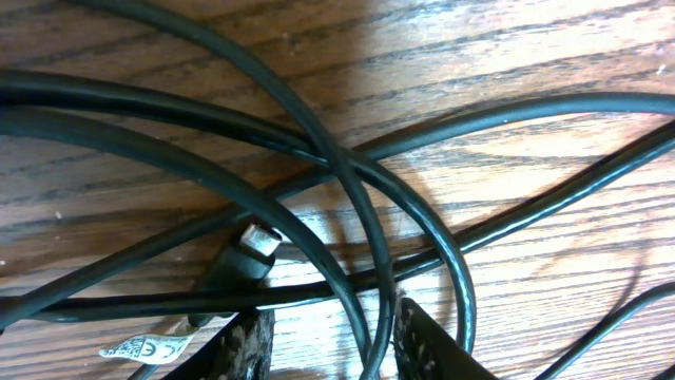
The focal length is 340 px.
Give the vertical distance between the gripper's pointing direction and the white tag @ (151,348) in the hand-mounted camera view.
0.7 centimeters down
Compute the lateral displacement of the white tag @ (151,348) from the center of the fingertips.
A: 5.0 centimeters to the right
B: 5.0 centimeters to the left
B
